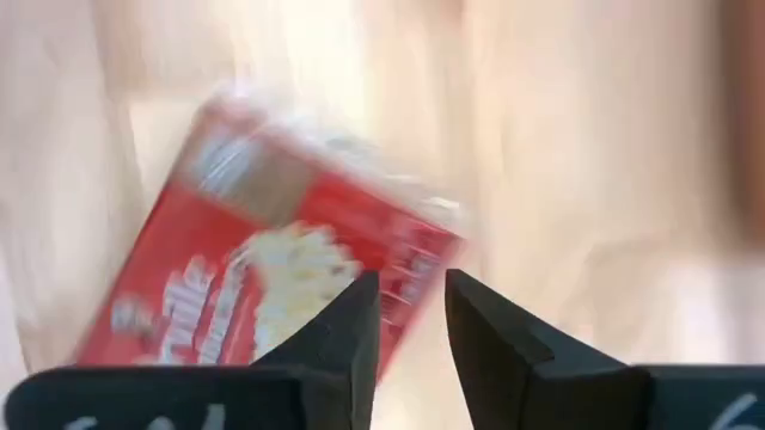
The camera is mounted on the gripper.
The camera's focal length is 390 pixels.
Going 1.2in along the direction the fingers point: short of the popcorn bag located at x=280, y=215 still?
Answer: yes
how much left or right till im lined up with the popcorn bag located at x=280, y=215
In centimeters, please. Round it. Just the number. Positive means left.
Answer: 5
